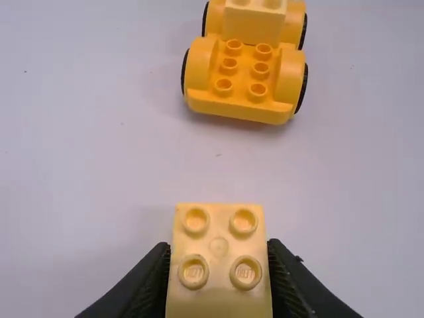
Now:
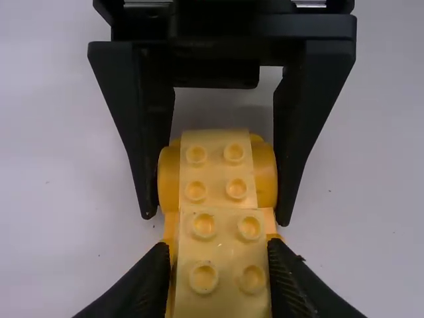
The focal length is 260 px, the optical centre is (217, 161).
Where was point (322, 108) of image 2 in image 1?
moved
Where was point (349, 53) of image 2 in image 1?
moved
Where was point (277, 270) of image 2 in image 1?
on the gripper
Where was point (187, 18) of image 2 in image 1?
out of view
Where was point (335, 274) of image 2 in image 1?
[348, 115]
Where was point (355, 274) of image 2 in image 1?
[366, 118]
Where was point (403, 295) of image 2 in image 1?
[406, 138]
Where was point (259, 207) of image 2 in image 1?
moved
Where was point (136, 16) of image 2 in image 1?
out of view
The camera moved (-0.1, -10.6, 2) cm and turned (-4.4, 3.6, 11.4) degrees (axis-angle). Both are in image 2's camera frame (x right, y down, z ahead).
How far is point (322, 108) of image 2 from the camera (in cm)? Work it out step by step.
Same point in image 1: it moved, so can't triangulate
Depth by eye ≈ 9.8 cm
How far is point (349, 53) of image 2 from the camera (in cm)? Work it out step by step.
Same point in image 1: it moved, so can't triangulate
Depth by eye ≈ 8.9 cm
